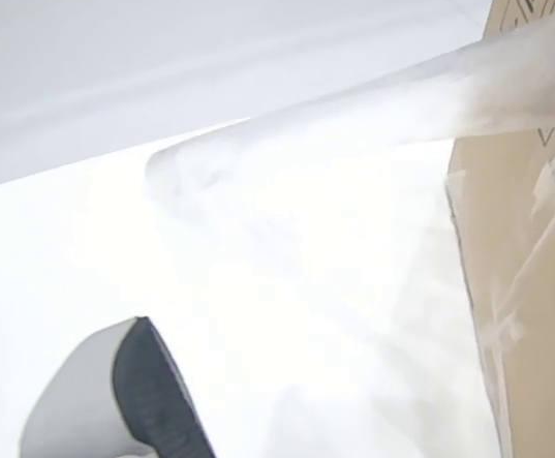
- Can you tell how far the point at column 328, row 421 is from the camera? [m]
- About 0.211 m.
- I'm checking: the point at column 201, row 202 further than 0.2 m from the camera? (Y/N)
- Y.
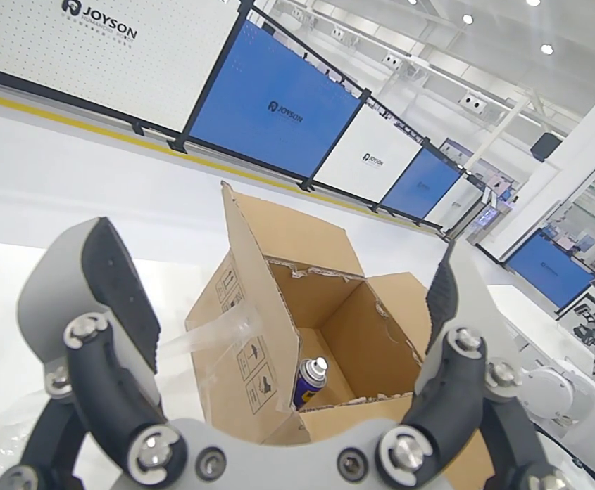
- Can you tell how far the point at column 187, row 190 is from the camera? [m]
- About 2.166 m.
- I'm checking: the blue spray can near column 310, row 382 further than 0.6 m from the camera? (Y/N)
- N.
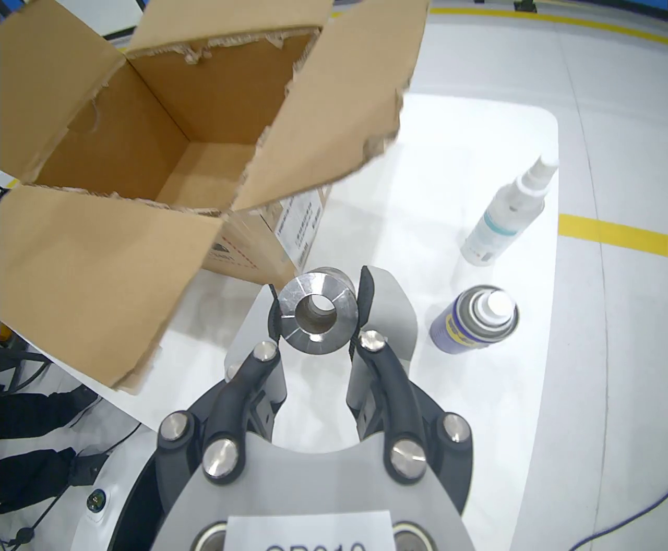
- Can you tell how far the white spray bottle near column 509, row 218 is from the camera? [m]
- About 0.208 m.
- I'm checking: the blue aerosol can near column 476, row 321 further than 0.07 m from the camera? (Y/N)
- Y.
